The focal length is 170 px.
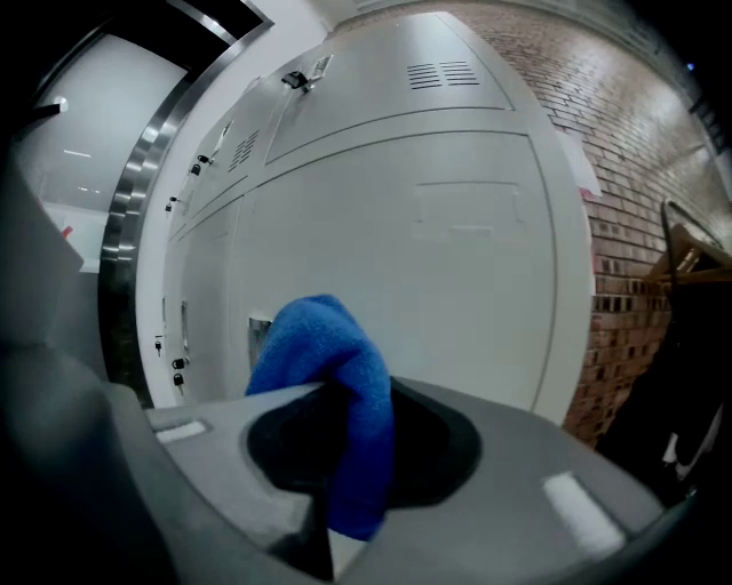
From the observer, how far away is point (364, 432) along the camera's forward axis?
0.08 m

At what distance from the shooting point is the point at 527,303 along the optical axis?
0.254 feet

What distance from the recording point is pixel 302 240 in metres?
0.13

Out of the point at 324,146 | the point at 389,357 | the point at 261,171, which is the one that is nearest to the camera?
the point at 389,357

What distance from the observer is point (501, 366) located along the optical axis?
8.2 cm

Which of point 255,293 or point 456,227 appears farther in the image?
point 255,293

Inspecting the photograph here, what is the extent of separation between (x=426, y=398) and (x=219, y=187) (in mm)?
389

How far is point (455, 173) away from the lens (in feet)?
0.30

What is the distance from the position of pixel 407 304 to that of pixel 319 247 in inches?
3.07

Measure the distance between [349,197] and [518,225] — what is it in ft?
0.38

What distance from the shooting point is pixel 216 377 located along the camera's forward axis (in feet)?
0.65

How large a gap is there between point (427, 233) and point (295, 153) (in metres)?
0.16

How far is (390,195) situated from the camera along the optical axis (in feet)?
0.35

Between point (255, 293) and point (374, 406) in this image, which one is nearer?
point (374, 406)

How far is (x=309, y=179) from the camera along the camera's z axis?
0.443ft

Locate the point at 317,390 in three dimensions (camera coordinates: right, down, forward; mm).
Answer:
(-24, 47, 74)

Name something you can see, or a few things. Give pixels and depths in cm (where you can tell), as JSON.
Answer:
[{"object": "cloth", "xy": [333, 376], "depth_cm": 8.3}, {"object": "brick wall", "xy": [641, 193]}]

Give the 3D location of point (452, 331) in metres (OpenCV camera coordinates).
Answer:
(0.050, 0.024, 0.093)
